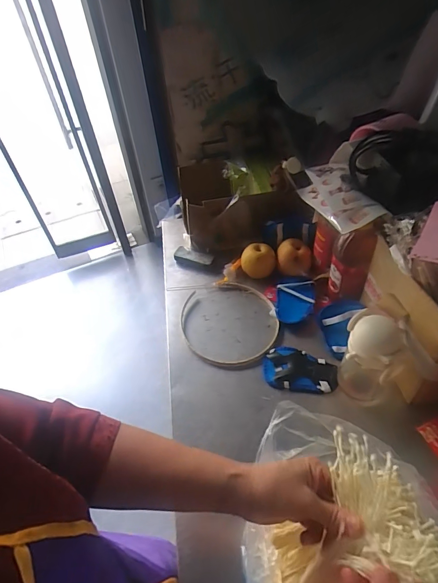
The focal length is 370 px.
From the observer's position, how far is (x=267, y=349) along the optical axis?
665mm

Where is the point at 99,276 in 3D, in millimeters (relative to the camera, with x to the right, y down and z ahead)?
(-771, -95, 2383)

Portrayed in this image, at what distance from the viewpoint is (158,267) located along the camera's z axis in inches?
82.53

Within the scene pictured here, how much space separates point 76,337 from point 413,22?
7.357 feet

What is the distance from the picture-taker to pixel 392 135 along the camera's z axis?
62.4cm

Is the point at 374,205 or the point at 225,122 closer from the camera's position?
the point at 374,205

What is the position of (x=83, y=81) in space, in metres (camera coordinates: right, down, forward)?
(-0.745, -1.153, 2.018)

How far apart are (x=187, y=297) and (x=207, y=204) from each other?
0.666ft

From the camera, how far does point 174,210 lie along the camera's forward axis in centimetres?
103.0

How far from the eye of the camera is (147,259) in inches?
84.35

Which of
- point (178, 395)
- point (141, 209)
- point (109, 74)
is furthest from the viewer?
point (141, 209)

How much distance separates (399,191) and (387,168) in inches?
1.59

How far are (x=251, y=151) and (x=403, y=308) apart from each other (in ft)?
2.01

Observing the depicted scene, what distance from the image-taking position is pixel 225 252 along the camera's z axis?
0.88m

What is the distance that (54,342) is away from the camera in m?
2.38

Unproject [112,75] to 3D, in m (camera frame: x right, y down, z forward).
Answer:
(-0.482, -0.980, 1.667)

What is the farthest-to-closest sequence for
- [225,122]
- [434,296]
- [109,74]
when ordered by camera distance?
[109,74] > [225,122] > [434,296]

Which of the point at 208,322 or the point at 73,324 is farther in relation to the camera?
the point at 73,324

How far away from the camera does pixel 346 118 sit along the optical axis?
70.9 centimetres

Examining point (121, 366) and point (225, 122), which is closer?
point (225, 122)

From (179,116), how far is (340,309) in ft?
2.06

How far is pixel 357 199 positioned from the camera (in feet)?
1.81
